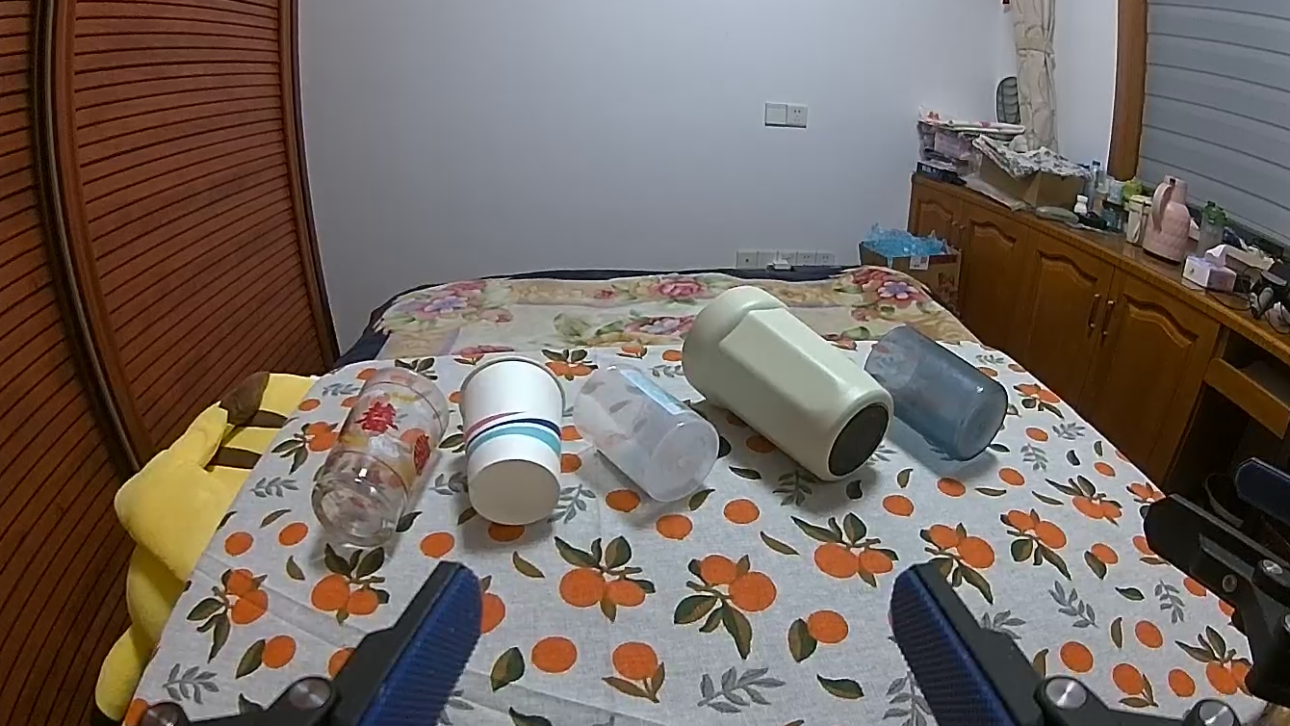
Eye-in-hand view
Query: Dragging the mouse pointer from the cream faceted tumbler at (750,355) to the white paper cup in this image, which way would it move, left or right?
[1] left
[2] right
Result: 1
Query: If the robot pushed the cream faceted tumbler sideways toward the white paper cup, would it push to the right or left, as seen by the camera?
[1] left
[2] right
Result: 1
